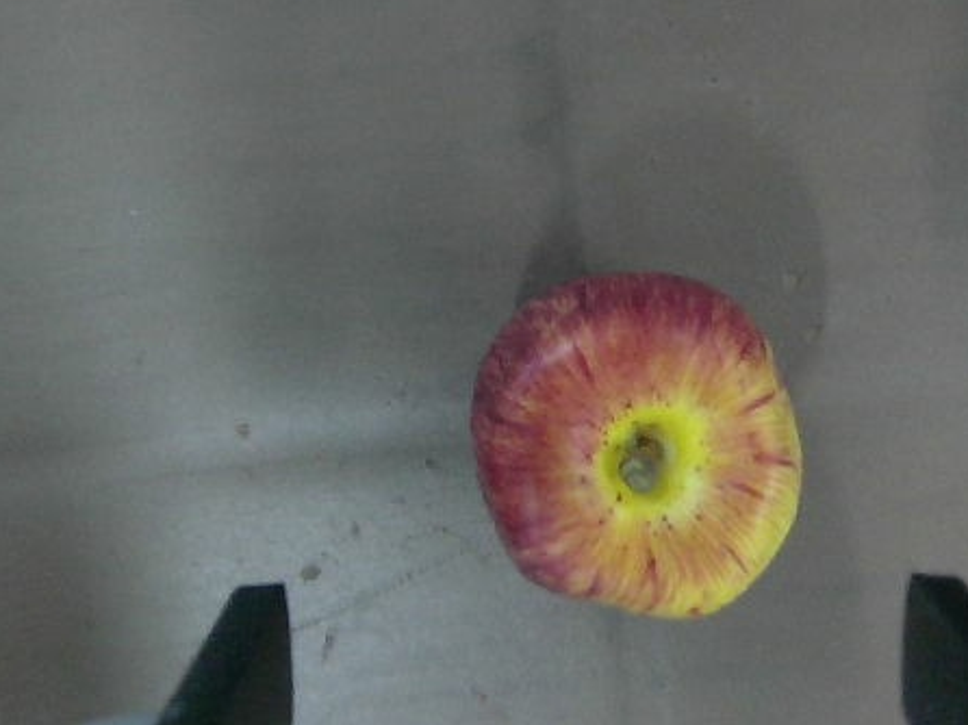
Can you estimate how wide the apple @ (634, 426) actually is (mm)? Return JSON.
=> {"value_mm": 60}
